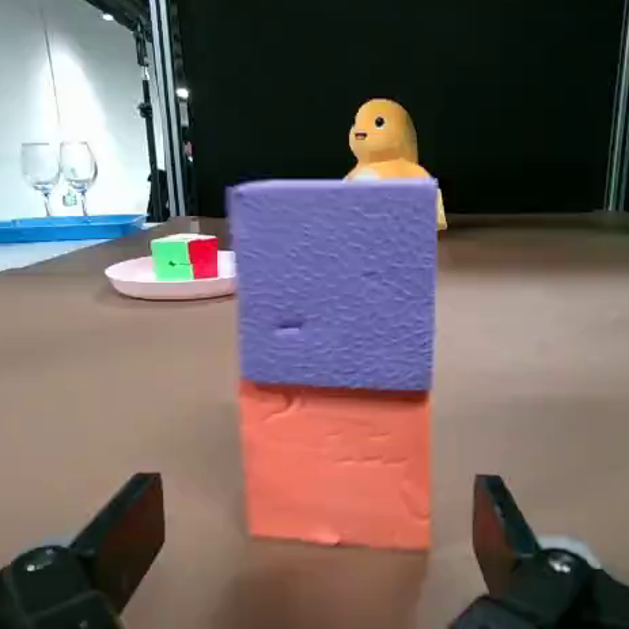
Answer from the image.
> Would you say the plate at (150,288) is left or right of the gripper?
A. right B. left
B.
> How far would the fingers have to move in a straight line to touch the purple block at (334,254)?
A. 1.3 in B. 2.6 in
B.
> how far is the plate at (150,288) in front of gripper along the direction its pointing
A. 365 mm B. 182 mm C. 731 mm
A.
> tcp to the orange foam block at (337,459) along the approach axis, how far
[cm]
1.8 cm
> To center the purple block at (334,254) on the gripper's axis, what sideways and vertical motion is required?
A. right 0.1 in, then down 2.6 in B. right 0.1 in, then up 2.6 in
B.
